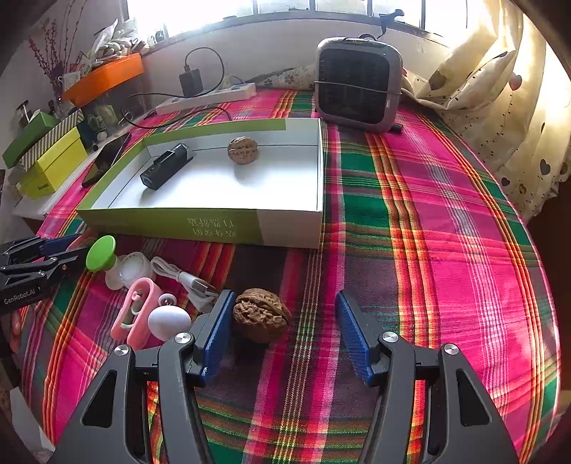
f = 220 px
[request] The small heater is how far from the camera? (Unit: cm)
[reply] 21 cm
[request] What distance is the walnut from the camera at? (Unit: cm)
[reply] 10 cm
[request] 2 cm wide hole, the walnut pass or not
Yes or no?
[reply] no
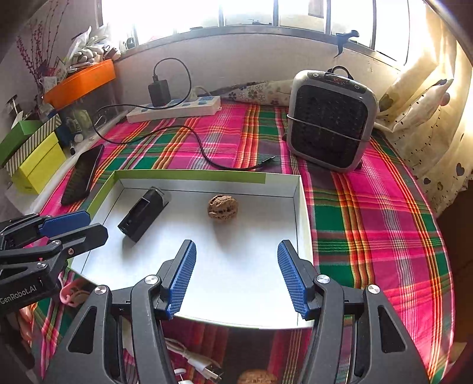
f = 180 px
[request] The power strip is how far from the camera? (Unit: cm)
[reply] 38 cm
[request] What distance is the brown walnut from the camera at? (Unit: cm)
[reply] 17 cm
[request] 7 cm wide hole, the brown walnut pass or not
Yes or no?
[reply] yes
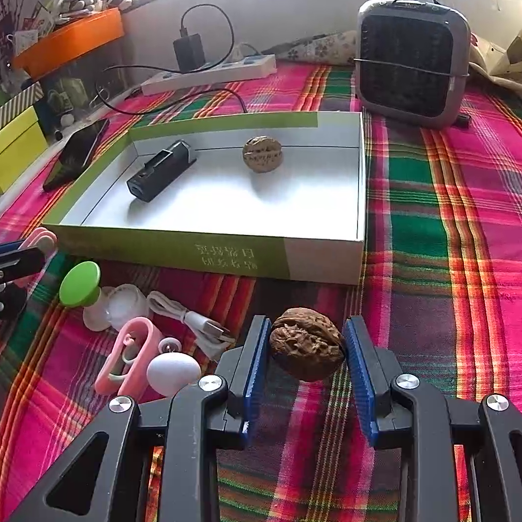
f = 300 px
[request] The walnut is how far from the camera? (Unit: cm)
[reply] 10 cm
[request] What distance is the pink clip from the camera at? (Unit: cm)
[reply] 13 cm
